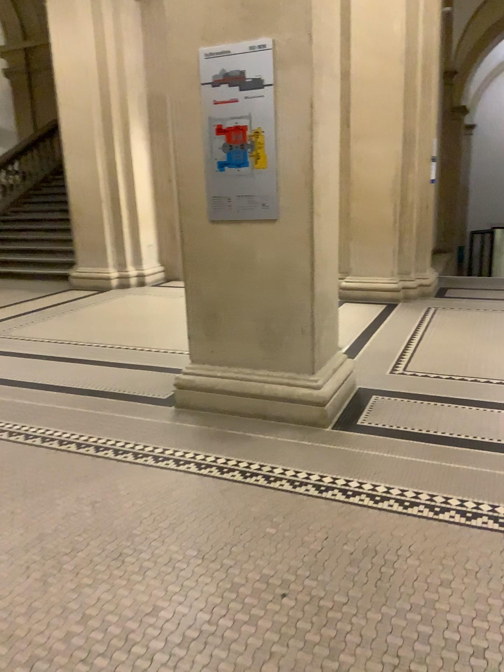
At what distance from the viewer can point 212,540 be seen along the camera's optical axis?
7.23 feet

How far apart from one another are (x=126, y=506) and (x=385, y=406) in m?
1.75

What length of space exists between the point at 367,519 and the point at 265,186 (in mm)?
1783

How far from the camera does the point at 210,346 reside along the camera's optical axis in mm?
3453

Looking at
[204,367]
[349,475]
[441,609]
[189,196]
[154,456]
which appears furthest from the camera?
[204,367]

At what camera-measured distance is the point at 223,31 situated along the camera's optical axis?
294 cm

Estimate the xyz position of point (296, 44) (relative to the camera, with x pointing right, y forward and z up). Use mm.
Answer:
(231, 2818, 1433)

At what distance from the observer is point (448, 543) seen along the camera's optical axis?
7.01ft

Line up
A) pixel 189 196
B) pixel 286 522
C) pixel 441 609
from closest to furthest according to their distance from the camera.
pixel 441 609
pixel 286 522
pixel 189 196

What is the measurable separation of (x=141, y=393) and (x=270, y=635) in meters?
2.31

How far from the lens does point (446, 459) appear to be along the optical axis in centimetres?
278

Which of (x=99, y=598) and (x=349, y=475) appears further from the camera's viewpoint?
(x=349, y=475)

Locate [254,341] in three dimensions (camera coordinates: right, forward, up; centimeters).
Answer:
(2, 333, -8)

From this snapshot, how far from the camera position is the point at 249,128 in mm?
3010

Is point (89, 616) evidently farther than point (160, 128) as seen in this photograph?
No

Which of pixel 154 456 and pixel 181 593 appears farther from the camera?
pixel 154 456

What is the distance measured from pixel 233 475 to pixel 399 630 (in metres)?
1.13

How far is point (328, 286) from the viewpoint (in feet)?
11.4

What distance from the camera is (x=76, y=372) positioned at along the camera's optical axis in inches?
168

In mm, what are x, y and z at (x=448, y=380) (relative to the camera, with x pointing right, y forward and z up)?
(1352, 3812, -355)

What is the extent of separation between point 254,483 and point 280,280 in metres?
1.14

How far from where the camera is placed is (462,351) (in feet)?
14.2

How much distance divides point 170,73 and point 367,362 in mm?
2442
